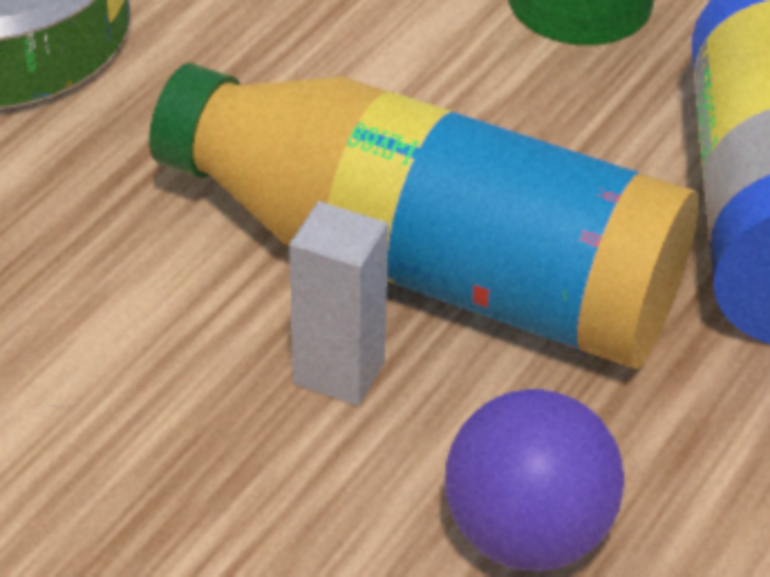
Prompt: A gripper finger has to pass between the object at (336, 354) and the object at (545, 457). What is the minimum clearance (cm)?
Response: 3.6 centimeters.

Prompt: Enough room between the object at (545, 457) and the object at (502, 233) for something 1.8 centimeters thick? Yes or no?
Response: Yes.

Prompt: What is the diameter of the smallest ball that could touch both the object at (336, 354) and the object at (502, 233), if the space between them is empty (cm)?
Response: 1.4 centimeters.

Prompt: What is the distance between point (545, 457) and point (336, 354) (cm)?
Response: 7.4 centimeters.

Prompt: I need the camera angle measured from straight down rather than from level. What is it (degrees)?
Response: 44°.

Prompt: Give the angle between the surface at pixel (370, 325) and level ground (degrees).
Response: 90°.

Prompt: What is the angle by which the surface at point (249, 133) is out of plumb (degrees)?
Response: 46°.

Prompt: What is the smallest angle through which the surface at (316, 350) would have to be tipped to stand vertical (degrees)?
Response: 0°.

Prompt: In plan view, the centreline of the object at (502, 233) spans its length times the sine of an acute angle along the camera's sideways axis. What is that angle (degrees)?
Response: 65°.

